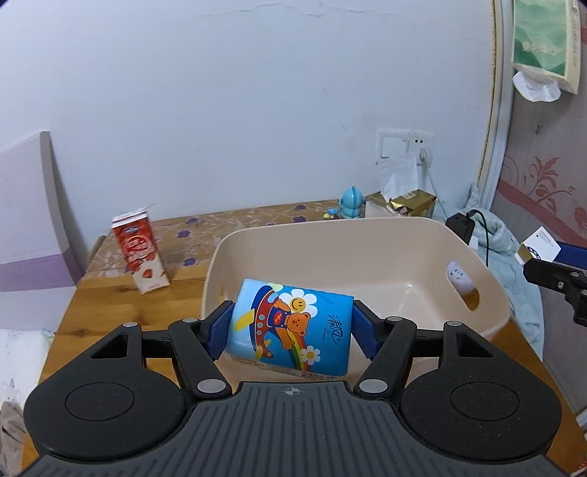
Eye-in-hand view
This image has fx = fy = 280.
(1) I'd like to know how much farther the point at (290, 37) is than the point at (243, 333) from where the camera is. Measure in millimetres. Answer in JSON.
Solution: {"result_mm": 325}
(2) The point at (513, 273) — depth, in millimetres? Answer in JSON.
Solution: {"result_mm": 516}
(3) What depth does the camera see the point at (321, 252) at, in millimetres? Answer in JSON.
Solution: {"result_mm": 364}
(4) Which is farther from the spot the photo was taken from, the point at (359, 102) or the point at (344, 243)? Answer in JSON.
Solution: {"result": "point at (359, 102)"}
(5) Checking: how far is the point at (344, 243) from the point at (252, 252), in millimetres? Answer in JSON.
Solution: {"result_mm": 122}
(6) The point at (252, 252) is how far from the camera, in millimetres? Answer in JSON.
Solution: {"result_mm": 349}
(7) What is the distance between the point at (321, 252) and the point at (243, 333), measured point to point, in millimetres? Answer in JSON.
Solution: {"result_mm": 249}
